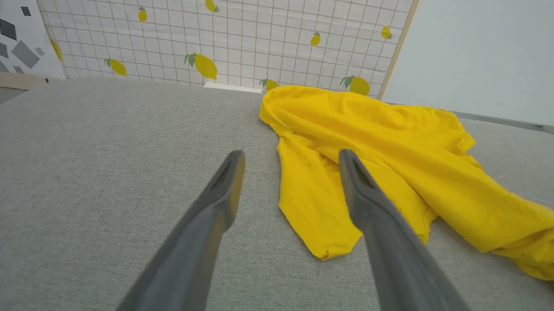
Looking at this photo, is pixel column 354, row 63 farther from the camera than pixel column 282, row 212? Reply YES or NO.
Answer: YES.
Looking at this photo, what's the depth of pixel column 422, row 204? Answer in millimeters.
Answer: 223 millimetres.
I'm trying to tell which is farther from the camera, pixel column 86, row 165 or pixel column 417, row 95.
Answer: Pixel column 417, row 95.
